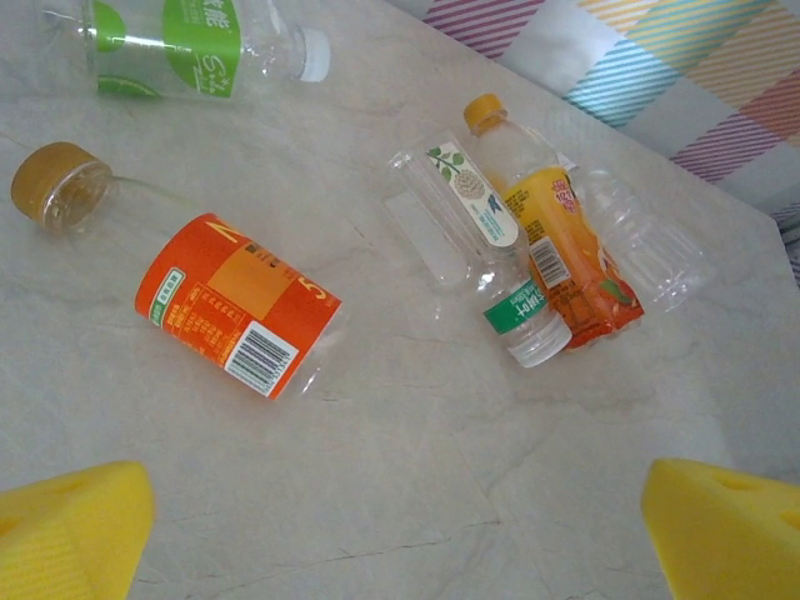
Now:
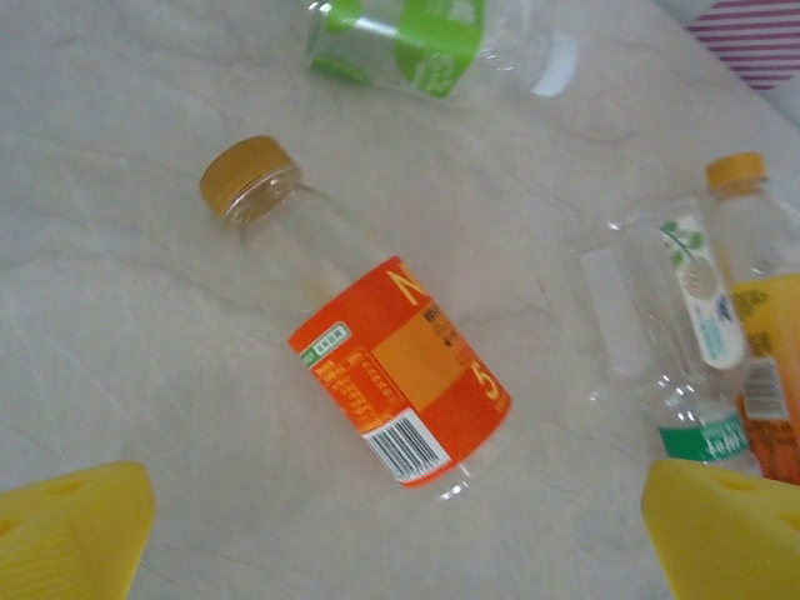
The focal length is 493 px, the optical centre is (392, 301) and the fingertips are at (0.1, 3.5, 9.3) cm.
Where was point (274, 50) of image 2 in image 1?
[58, 82]
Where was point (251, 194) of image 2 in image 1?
[64, 190]
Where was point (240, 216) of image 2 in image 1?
[59, 214]
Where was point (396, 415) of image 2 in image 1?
[244, 330]
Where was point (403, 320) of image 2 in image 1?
[227, 254]
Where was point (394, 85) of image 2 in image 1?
[180, 93]
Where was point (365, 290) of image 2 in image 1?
[188, 238]
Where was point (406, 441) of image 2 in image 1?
[259, 350]
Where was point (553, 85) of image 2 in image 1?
[317, 71]
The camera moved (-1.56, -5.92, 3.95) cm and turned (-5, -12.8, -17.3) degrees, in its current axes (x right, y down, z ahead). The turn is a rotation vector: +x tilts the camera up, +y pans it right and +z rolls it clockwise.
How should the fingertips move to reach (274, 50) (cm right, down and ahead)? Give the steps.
In image 1: (58, 82)
Lens distortion: small
With the camera's turn undone = (58, 82) rotated by (5, 12.8, 17.3) degrees = (265, -16)
Disparity in y = -16 - 50 = -66 px
Pixels from centre = -16 - 301 = -317 px
Depth = (focal length * move down - pixels from centre * move ahead) / disparity = (493 * (-5.92) - (-317) * 3.95) / (-66) = (-2918.56 - (-1252.15)) / (-66) = -1666.41 / (-66) = 25.2 cm
Right of the camera ~ -6.2 cm
Down from the camera ~ -12.9 cm
From the fingertips = (right, down, depth) - fingertips = (-6.2, -12.9, 25.2) - (0.1, 3.5, 9.3) = (-6.3, -16.4, 15.9) cm
Between the fingers? no
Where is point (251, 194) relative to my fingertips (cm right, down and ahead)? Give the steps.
In image 1: (64, 190)
Lens distortion: small
With the camera's turn undone = (64, 190) rotated by (5, 12.8, 17.3) degrees = (244, 87)
Disparity in y = 87 - 194 = -107 px
Pixels from centre = 87 - 301 = -214 px
Depth = (focal length * move down - pixels from centre * move ahead) / disparity = (493 * (-5.92) - (-214) * 3.95) / (-107) = (-2918.56 - (-845.3)) / (-107) = -2073.26 / (-107) = 19.4 cm
Right of the camera = (x - centre x) * depth / focal length = (251 - 392) * 19.4 / 493 = -5.5 cm
Down from the camera = (y - centre y) * depth / focal length = (194 - 301) * 19.4 / 493 = -4.2 cm
From the fingertips = (right, down, depth) - fingertips = (-5.5, -4.2, 19.4) - (0.1, 3.5, 9.3) = (-5.6, -7.7, 10.1) cm
Between the fingers? no
